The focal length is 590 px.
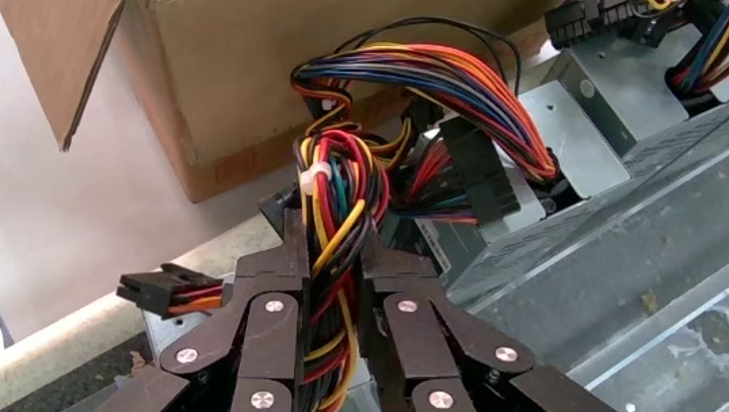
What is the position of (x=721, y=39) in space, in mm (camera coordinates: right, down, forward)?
(164, -77, 298)

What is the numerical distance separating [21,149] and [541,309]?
46.1cm

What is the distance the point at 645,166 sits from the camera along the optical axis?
367 millimetres

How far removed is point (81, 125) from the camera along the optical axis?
52.1cm

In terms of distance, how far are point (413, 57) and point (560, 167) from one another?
0.094 m

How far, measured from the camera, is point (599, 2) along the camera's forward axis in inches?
12.52

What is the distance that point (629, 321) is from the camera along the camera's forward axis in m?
0.458

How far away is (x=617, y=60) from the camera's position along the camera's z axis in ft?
1.087

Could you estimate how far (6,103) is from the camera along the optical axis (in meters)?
0.515

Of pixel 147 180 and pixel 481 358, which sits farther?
pixel 147 180

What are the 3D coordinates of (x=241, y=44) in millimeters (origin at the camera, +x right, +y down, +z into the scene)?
(-64, -83, 302)

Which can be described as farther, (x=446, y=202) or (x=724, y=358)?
(x=724, y=358)

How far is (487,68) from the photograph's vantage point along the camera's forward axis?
280 millimetres

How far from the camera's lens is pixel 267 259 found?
0.438ft

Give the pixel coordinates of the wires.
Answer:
[335,186]

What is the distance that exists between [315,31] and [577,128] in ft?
0.482

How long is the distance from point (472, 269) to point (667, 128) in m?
0.122

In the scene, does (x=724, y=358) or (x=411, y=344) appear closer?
(x=411, y=344)
